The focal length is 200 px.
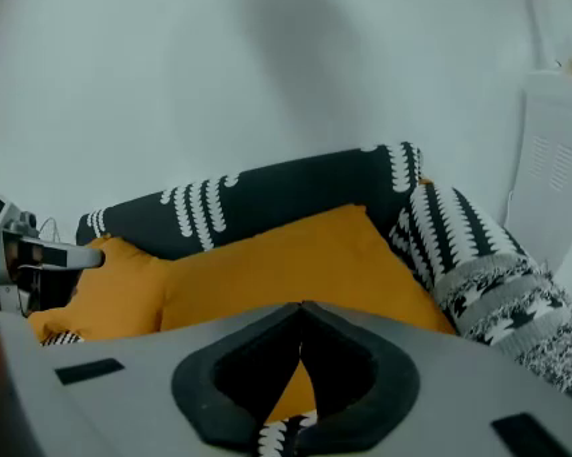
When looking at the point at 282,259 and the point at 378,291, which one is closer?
the point at 378,291

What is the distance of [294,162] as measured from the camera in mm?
532

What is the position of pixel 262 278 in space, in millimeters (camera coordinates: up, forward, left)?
(-95, 381, 44)

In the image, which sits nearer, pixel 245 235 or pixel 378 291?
pixel 378 291

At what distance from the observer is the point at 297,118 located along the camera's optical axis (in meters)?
0.48

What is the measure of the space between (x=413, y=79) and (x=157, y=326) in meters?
0.85

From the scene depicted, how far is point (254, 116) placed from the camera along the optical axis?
0.49 meters

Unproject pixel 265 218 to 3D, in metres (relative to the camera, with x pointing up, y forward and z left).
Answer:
(0.028, 0.569, 0.059)

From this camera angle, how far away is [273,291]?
355 millimetres

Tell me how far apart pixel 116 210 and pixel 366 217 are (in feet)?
3.24

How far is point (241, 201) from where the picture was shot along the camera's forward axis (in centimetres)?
57.2

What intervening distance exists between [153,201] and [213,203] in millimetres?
278

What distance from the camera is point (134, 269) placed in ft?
1.77

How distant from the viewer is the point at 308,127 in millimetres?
487

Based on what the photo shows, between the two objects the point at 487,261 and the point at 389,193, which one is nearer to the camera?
the point at 487,261

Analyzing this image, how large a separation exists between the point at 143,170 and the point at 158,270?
1.296ft

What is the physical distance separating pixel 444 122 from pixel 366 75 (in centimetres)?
25.3

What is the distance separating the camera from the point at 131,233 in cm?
73.6

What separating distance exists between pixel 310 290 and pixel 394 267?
0.15m

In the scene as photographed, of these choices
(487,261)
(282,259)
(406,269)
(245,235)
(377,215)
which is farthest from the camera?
(245,235)

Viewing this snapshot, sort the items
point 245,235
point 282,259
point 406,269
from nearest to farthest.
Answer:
point 406,269, point 282,259, point 245,235

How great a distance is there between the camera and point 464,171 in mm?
466

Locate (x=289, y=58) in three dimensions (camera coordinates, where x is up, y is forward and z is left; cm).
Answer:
(41.2, 38.8, -0.1)
